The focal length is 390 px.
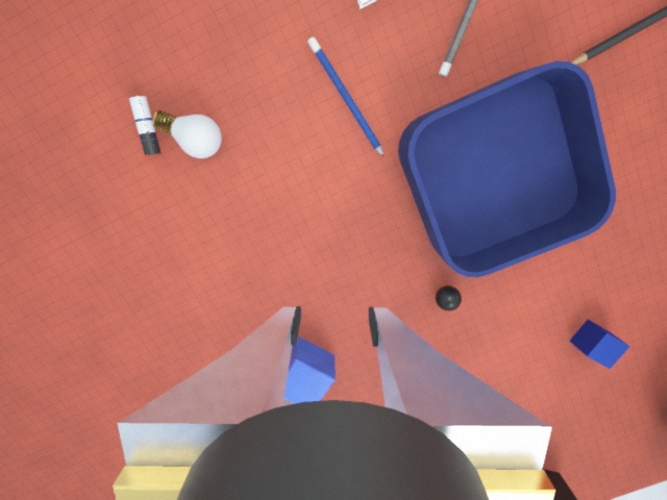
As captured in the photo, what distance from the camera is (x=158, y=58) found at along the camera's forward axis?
344 mm

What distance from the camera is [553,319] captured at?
423 mm

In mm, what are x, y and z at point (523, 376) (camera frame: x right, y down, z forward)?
(218, 145, 444)

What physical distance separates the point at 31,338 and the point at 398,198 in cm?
42.1

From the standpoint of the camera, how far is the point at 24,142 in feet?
1.192

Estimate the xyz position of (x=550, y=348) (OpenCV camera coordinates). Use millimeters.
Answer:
(243, 110, 434)

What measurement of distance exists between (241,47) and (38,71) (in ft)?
0.600

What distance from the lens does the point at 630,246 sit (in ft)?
1.312

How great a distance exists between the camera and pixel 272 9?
334mm

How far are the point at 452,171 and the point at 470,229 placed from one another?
0.062m

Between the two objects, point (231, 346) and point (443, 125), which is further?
point (231, 346)

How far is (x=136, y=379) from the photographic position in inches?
17.33

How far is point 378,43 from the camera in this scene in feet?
1.122

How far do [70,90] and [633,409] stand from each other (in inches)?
27.09

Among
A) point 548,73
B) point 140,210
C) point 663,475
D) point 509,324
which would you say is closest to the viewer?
point 548,73

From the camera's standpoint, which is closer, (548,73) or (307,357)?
(548,73)

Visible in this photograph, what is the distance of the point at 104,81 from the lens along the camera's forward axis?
13.73 inches
